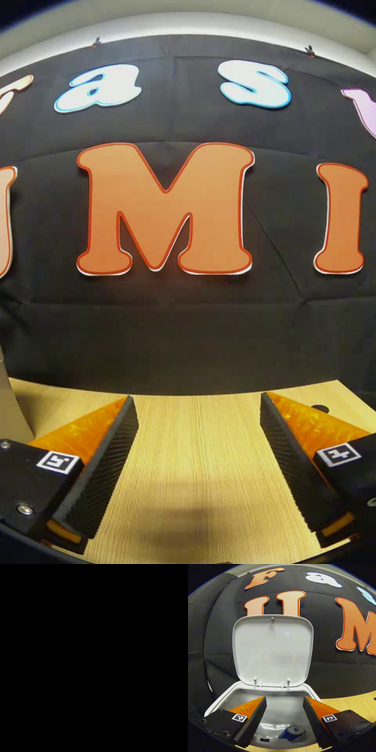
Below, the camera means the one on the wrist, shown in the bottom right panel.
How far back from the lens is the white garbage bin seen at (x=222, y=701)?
Approx. 0.125 metres
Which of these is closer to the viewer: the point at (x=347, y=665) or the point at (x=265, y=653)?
The point at (x=265, y=653)
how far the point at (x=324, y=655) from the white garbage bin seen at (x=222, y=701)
Approx. 0.418 metres
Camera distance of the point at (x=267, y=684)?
Approx. 0.237 metres
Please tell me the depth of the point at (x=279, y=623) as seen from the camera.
Approx. 0.186 metres
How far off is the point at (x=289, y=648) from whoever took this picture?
Approx. 0.207 metres
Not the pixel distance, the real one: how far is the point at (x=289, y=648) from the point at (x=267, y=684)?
Approx. 0.136 metres
